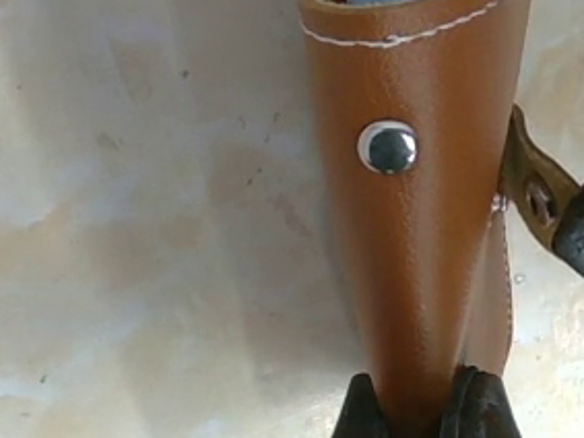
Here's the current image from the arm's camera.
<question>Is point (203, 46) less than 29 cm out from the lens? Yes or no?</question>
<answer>yes</answer>
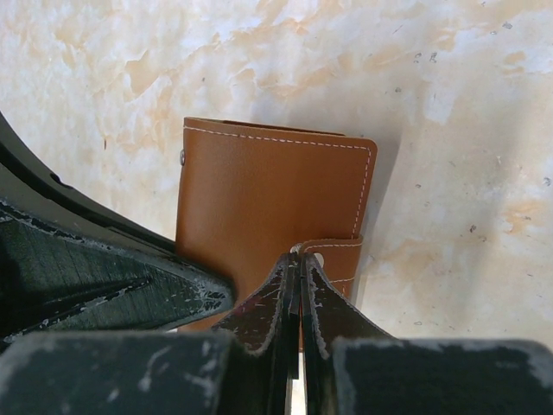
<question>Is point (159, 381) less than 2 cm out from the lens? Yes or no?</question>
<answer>no</answer>
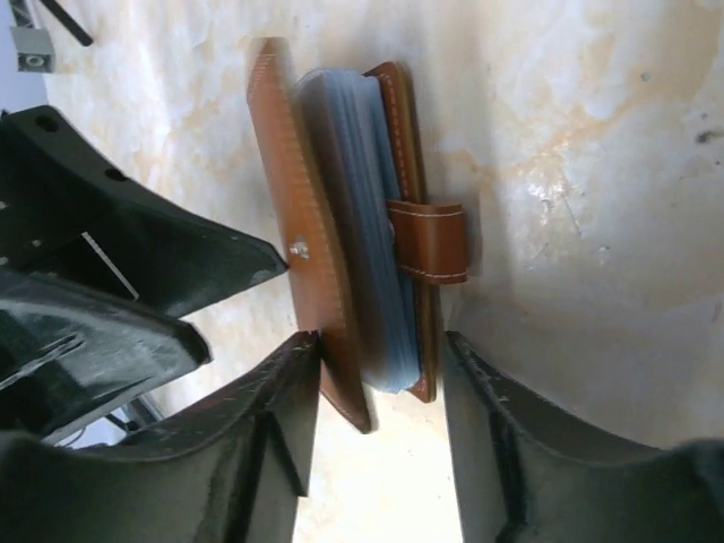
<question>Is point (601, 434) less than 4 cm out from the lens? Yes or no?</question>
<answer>no</answer>
